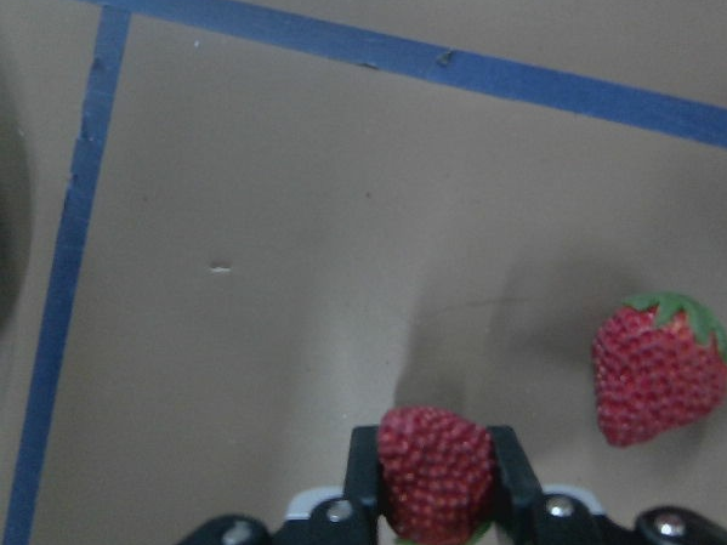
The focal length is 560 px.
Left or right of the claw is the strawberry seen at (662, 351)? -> right
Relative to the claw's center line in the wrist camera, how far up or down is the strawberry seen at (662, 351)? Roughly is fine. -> up 0.04m
